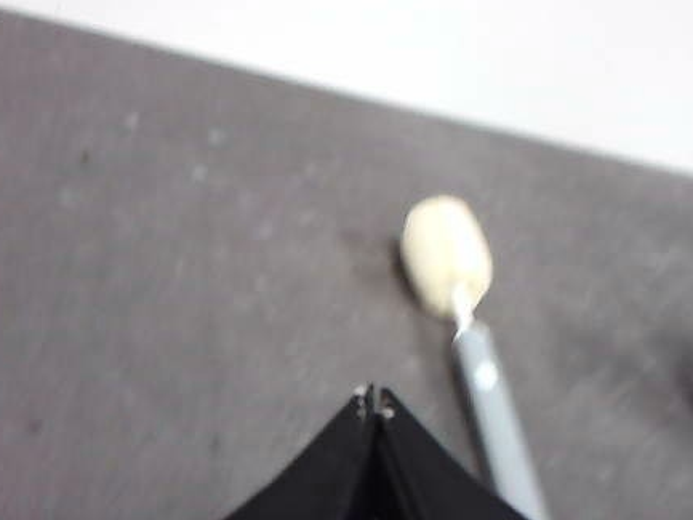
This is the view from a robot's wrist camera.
Relative to the spot at pixel (13, 272), the spot at pixel (439, 167) is further back by 32.9 cm.
For the spot at pixel (157, 45) versus the spot at pixel (124, 370), the deeper object is the spot at pixel (157, 45).
Relative to the spot at pixel (615, 472), the spot at pixel (437, 48) is further back by 39.9 cm.
Taking depth into account, the spot at pixel (124, 370) and the spot at pixel (303, 31) are 49.9 cm apart.
The spot at pixel (13, 272) and the spot at pixel (437, 48) sit about 54.0 cm from each other.
The distance between the lens and the spot at pixel (303, 31) is 74.4 cm.
